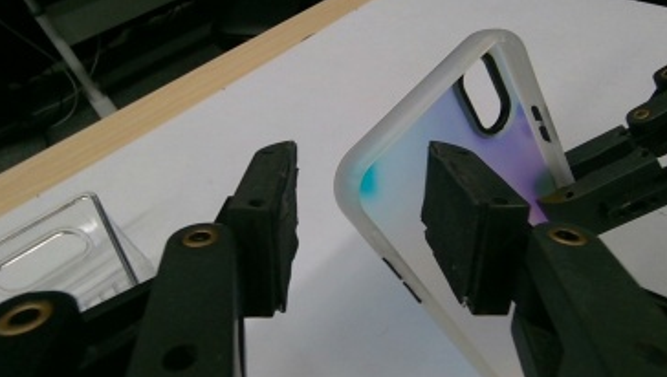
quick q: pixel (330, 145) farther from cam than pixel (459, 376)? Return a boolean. True
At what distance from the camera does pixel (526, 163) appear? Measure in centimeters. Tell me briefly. I'd estimate 14.2 centimetres.
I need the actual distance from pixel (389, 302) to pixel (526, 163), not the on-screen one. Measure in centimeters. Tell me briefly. 14.0 centimetres
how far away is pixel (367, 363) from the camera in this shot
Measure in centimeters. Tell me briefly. Close to 23.0 centimetres.
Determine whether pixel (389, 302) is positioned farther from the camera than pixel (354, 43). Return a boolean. False
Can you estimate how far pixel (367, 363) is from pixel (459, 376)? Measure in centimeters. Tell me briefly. Around 5.1 centimetres, point to point.
